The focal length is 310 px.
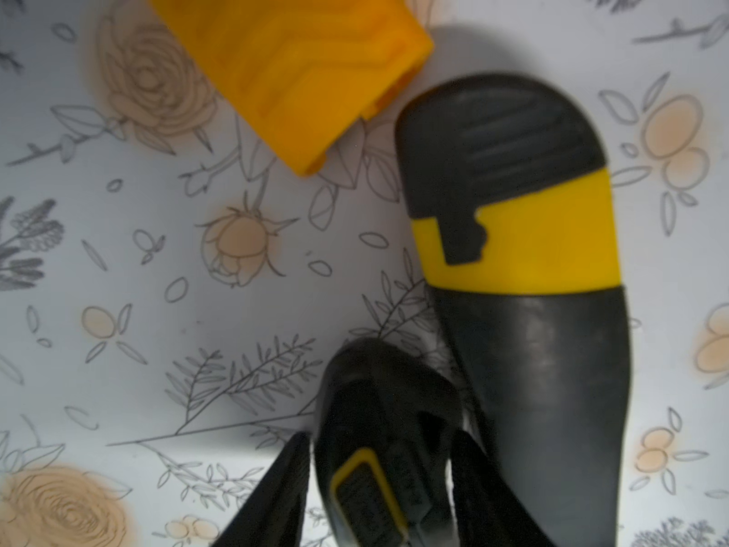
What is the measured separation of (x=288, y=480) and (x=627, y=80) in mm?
115

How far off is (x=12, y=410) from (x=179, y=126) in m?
0.101

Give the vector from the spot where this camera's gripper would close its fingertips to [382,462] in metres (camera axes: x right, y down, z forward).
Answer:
(0.000, -0.010, -0.025)

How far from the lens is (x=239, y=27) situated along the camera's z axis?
5.3 centimetres

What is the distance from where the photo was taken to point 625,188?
0.070 meters

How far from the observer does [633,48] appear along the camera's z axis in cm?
6.2

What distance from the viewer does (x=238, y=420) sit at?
0.316 feet

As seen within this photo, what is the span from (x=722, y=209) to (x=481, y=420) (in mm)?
75

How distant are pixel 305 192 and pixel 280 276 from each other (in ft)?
0.072

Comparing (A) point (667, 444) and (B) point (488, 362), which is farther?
(A) point (667, 444)

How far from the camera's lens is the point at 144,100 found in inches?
2.80

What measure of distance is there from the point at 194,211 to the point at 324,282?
36 millimetres

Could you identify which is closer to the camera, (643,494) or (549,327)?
(549,327)

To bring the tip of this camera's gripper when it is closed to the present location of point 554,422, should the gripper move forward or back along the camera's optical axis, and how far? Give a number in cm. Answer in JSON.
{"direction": "back", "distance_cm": 2.8}

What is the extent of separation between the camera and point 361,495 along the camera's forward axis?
71 millimetres

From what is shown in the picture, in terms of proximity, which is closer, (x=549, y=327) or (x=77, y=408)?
(x=549, y=327)

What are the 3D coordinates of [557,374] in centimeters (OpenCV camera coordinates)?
(4.2, 2.0, 6.4)

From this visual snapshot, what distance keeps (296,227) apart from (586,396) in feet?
0.250

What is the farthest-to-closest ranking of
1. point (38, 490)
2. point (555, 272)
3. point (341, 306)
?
point (38, 490) → point (341, 306) → point (555, 272)

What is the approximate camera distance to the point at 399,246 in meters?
0.078

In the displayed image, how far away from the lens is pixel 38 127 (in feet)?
0.244

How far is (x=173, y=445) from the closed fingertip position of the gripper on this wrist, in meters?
0.065

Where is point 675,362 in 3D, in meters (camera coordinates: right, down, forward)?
(0.087, 0.023, 0.082)

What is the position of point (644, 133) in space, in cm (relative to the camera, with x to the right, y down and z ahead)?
(6.3, -3.0, 6.7)

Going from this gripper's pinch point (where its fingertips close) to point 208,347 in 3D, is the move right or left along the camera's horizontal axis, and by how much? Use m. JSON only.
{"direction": "left", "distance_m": 0.048}

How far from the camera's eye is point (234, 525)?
6.3 centimetres

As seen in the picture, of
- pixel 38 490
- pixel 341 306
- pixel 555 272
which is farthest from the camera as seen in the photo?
pixel 38 490
